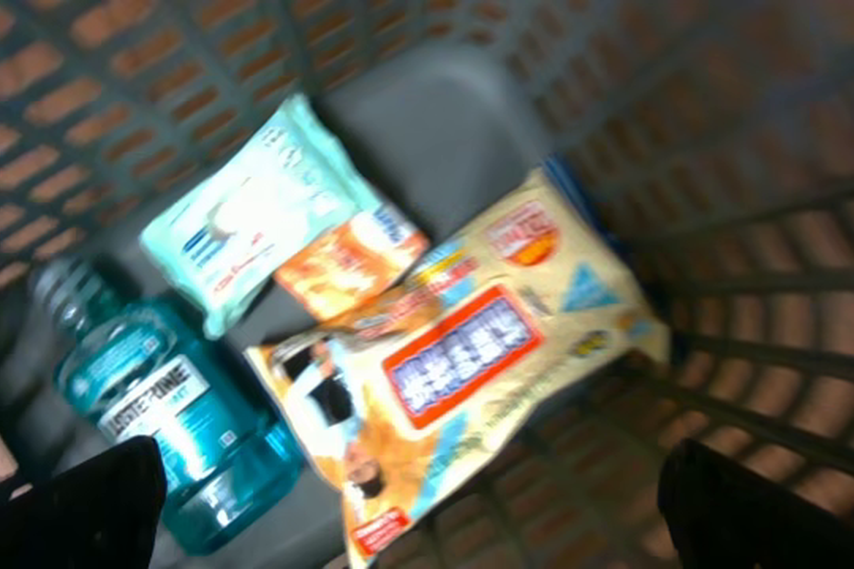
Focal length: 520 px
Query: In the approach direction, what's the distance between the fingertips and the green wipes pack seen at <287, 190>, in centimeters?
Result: 19.2 centimeters.
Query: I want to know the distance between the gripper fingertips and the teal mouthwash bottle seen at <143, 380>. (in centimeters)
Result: 22.0 centimeters.
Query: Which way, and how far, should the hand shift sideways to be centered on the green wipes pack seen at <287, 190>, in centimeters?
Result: Left 6.3 centimeters.
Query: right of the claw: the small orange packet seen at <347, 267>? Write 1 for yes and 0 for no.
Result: 0
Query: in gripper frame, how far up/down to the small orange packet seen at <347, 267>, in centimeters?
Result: Down 4.2 centimeters.
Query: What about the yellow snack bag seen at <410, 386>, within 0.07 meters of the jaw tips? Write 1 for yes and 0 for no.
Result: 0
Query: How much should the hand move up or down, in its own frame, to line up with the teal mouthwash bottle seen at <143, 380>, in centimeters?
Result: Down 9.0 centimeters.
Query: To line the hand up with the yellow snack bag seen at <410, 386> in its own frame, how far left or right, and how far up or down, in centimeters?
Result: Right 0.2 centimeters, then down 9.0 centimeters.
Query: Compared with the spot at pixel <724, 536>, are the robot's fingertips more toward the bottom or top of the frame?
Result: Top.
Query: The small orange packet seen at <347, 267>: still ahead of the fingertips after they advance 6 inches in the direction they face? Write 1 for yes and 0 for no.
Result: 1
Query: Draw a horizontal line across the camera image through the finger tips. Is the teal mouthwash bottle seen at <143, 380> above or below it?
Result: Above.
